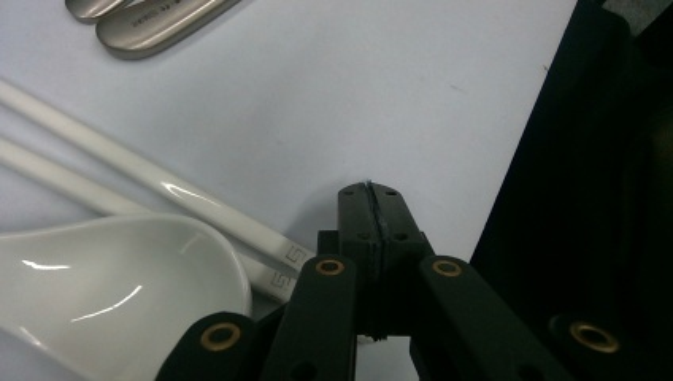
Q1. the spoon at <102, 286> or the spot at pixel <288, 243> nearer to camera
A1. Looks like the spoon at <102, 286>.

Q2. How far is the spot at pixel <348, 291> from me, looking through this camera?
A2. The camera is 59 mm from the spot at pixel <348, 291>.

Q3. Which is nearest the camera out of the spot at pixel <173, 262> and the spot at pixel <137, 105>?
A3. I'd say the spot at pixel <173, 262>.

